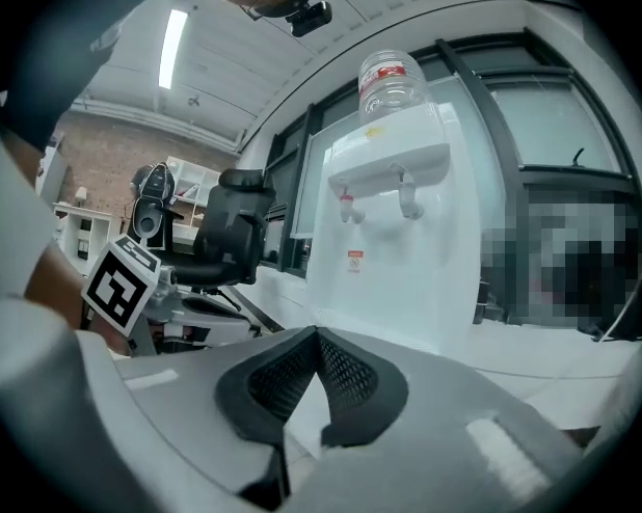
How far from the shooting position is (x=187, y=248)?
2177mm

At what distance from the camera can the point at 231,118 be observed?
198.0cm

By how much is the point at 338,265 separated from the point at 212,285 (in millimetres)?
509

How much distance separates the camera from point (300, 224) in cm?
152.9

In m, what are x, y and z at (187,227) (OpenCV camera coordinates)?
(-2.169, -0.452, 2.063)

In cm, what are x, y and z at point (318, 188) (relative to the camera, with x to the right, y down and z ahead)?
(-2.3, -64.4, 140.9)

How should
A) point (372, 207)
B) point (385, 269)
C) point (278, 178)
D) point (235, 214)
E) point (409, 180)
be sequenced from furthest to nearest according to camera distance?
point (278, 178) → point (235, 214) → point (372, 207) → point (385, 269) → point (409, 180)

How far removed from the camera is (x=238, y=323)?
176 mm

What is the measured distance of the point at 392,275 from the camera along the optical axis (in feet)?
0.784

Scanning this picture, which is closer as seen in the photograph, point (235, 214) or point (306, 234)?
point (235, 214)

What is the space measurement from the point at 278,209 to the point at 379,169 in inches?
64.02

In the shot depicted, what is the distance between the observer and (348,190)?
0.314 meters

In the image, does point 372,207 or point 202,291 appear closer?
point 372,207

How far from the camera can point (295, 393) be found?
76 millimetres

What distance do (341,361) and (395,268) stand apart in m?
0.197

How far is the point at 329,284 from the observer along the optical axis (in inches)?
12.77

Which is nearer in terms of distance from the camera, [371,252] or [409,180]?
[409,180]

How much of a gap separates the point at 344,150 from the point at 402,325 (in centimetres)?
35.0

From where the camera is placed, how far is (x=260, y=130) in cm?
205.9

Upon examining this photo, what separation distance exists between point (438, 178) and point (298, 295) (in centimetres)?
82.3

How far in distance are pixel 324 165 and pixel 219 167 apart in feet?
10.757

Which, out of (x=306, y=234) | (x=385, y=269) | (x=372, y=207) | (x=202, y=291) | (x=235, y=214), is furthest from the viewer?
(x=306, y=234)

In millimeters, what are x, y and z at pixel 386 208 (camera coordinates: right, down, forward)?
(116, -84, 258)
